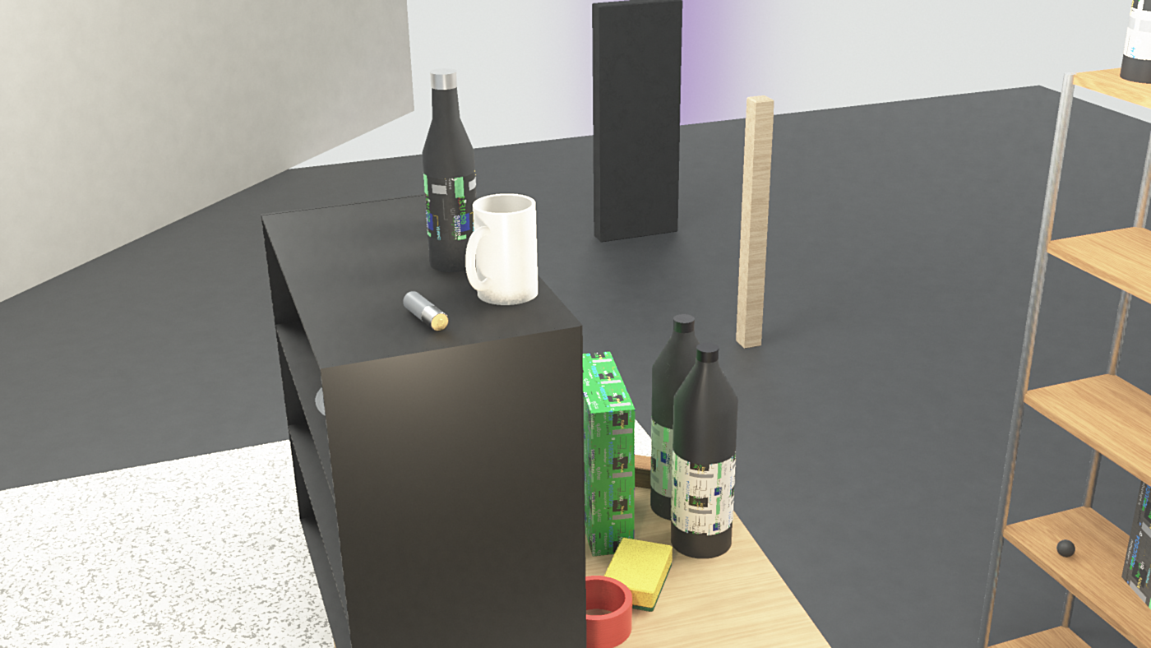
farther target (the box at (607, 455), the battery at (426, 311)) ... box
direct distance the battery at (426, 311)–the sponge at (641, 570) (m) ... 0.56
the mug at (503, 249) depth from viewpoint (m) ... 1.34
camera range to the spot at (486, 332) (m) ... 1.30
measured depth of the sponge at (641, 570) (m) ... 1.67
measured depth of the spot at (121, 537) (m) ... 1.82
